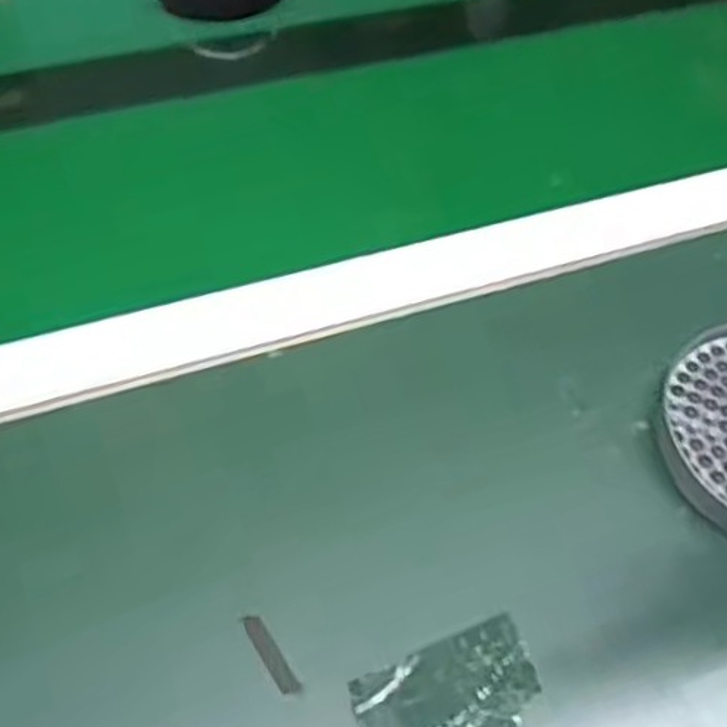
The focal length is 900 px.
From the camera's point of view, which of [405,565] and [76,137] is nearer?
[405,565]

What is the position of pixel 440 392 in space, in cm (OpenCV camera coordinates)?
(5.0, 1.8, 58.3)

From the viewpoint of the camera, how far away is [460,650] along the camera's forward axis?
0.38 metres

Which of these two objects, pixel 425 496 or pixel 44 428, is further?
pixel 425 496

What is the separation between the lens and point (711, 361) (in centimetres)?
44.2

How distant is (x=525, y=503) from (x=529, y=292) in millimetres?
133

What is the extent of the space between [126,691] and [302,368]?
0.20 m

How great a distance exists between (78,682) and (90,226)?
2.234 ft

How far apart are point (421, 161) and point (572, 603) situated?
2.259 feet

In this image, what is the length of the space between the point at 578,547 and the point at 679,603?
0.217ft

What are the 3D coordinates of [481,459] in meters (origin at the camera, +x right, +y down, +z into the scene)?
(0.076, 0.061, 0.578)

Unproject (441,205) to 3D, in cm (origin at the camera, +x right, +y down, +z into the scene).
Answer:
(10.0, -20.2, 113.6)

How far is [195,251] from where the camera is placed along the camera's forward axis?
1133 millimetres

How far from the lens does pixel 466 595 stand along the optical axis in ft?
1.87

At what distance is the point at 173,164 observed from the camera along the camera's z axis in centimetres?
109.7

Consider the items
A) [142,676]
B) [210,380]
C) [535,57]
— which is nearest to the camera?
[142,676]

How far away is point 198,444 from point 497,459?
0.18 metres

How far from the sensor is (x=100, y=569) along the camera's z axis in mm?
519

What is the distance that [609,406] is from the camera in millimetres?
555

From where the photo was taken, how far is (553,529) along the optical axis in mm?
564

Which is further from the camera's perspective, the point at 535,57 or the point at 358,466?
the point at 535,57

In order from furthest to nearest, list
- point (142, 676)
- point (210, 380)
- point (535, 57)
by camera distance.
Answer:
point (535, 57) > point (210, 380) > point (142, 676)

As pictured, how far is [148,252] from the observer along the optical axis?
1112 mm
